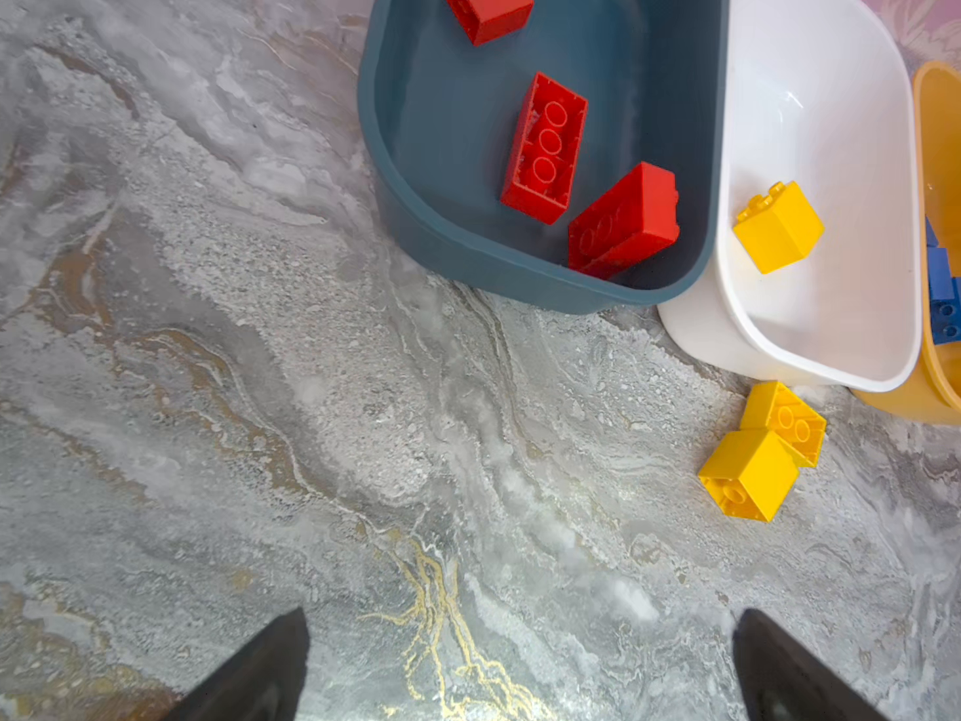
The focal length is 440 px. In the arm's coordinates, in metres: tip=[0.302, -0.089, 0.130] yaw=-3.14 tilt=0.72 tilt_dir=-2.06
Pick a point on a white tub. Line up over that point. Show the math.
White tub: at (821, 322)
Going straight down, the gripper lands at: (415, 540)
Offset right in the image: about 0.278 m
Offset up in the image: about 0.123 m
Image right, in the arm's axes = (cos(yaw), sin(yaw)) = (cos(-3.14), sin(-3.14)) = (-1.000, -0.002)
Image up, in the arm's axes = (-sin(yaw), cos(yaw)) = (0.002, -1.000)
Move = offset right * image right + offset up * image up = 0.278 * (-1.000, -0.002) + 0.123 * (0.002, -1.000) = (-0.278, -0.124) m
Target = tip + move = (0.302, -0.089) + (-0.278, -0.124) = (0.024, -0.213) m
Distance to move = sqrt((-0.278)^2 + (-0.124)^2) = 0.304 m
Already lined up (within 0.02 m)? 0.304 >= 0.02, so no
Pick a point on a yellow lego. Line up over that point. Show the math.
Yellow lego: at (777, 224)
Going straight down, the gripper lands at: (415, 540)
Offset right in the image: about 0.214 m
Offset up in the image: about 0.171 m
Image right, in the arm's axes = (cos(yaw), sin(yaw)) = (cos(-3.14), sin(-3.14)) = (-1.000, -0.002)
Image up, in the arm's axes = (-sin(yaw), cos(yaw)) = (0.002, -1.000)
Move = offset right * image right + offset up * image up = 0.214 * (-1.000, -0.002) + 0.171 * (0.002, -1.000) = (-0.214, -0.171) m
Target = tip + move = (0.302, -0.089) + (-0.214, -0.171) = (0.088, -0.260) m
Distance to move = sqrt((-0.214)^2 + (-0.171)^2) = 0.274 m
Already lined up (within 0.02 m)? 0.274 >= 0.02, so no
